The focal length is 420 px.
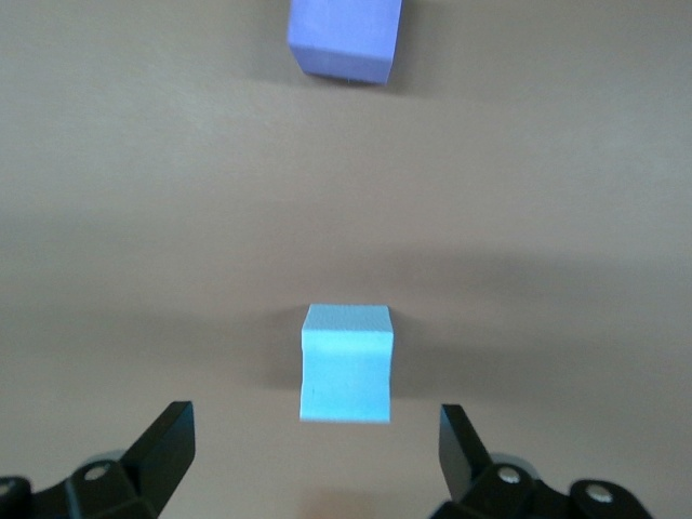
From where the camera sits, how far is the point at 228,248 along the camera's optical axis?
0.315 m

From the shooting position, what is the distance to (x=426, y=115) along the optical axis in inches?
11.67

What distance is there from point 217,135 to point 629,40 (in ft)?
0.967

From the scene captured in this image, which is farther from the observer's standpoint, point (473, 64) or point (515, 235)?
point (515, 235)

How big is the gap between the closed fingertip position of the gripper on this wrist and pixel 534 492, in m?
0.085

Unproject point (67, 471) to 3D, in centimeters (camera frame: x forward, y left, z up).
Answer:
(35.3, 23.9, -17.9)

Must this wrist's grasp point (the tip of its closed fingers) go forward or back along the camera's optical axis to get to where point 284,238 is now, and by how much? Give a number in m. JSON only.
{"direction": "forward", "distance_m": 0.150}

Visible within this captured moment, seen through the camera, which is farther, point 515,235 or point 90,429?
point 90,429

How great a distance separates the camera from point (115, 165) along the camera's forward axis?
12.01 inches

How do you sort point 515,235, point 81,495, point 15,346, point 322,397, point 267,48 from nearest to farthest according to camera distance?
point 81,495 → point 322,397 → point 267,48 → point 515,235 → point 15,346

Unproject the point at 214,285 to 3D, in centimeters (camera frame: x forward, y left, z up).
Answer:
(32.1, 10.3, -1.9)

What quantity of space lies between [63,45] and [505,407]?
42.6 cm

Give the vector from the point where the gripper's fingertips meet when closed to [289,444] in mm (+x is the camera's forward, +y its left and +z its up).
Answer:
(182, 38, -93)

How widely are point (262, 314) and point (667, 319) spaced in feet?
1.033

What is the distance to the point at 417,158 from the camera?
302 millimetres

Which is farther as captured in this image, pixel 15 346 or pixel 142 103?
pixel 15 346

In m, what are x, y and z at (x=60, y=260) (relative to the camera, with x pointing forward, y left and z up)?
(0.318, 0.222, 0.001)

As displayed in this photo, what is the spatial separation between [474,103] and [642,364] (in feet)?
0.802

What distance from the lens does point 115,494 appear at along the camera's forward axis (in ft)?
0.326

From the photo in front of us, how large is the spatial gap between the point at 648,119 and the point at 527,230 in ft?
0.372

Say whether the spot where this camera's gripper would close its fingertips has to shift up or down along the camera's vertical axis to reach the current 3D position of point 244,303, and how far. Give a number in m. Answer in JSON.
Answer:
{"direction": "up", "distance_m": 0.027}

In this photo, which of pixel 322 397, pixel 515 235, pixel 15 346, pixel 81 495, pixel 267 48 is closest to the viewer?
pixel 81 495

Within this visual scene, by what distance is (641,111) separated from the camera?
0.964 ft

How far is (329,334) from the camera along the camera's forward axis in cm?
26.6

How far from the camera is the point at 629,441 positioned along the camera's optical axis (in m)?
0.341

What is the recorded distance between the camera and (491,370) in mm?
331

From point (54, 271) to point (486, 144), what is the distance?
339 millimetres
